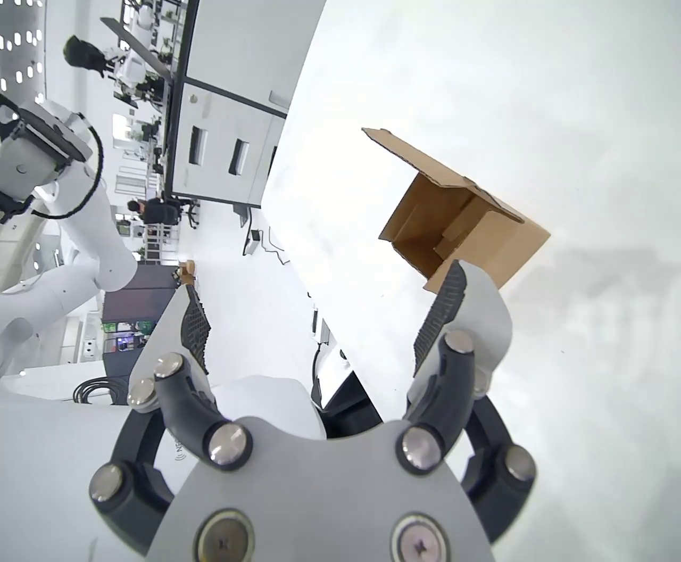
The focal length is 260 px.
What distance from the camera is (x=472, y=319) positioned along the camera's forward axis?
0.08 meters

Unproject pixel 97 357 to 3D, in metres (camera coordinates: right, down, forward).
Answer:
(-3.803, 1.380, 4.094)

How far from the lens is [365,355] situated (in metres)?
0.39

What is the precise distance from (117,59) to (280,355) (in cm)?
232.7

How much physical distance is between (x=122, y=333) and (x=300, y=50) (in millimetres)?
5165

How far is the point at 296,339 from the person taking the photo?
195.0 cm

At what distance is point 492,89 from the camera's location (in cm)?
24.7

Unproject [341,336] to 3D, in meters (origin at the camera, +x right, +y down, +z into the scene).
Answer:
(0.021, 0.108, 0.439)

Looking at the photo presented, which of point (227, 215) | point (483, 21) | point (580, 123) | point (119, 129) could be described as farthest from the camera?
point (119, 129)

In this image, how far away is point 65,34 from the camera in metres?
4.51

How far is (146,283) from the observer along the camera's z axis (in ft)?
14.92

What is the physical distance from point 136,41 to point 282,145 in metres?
0.63

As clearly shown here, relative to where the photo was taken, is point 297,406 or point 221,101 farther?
point 221,101

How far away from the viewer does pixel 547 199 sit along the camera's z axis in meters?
0.21

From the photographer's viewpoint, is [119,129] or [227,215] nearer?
[227,215]

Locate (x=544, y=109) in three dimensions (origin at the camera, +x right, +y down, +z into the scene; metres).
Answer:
(0.195, -0.148, 0.211)

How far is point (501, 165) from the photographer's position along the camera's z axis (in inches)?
9.55

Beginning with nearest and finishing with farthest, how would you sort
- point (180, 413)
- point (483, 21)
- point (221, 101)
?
point (180, 413)
point (483, 21)
point (221, 101)

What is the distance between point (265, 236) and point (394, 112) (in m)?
2.21

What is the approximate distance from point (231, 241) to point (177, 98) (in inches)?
106.95

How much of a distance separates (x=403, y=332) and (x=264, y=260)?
2234 millimetres

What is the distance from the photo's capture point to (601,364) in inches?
7.13

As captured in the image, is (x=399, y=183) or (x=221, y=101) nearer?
(x=399, y=183)
